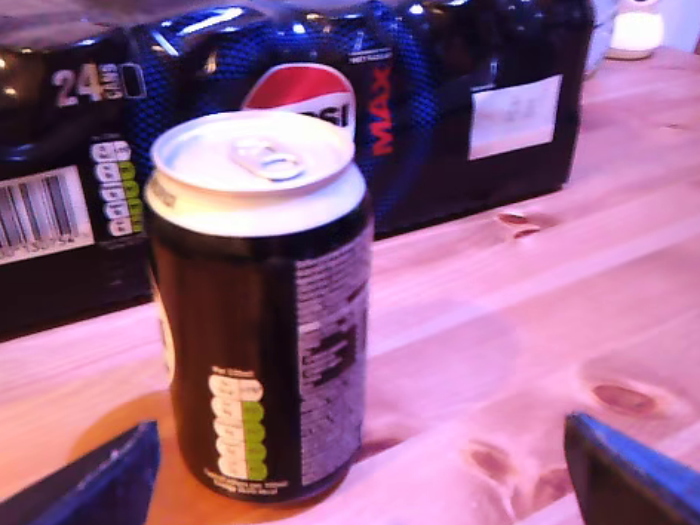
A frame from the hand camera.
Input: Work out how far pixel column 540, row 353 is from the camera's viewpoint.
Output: 290 millimeters
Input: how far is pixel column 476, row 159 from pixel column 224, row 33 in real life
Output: 159 millimeters
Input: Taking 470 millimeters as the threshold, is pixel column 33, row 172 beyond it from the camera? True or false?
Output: false
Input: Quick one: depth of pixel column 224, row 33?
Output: 286 millimeters
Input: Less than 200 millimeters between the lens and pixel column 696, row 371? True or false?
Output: false
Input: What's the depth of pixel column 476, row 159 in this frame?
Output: 378 millimeters
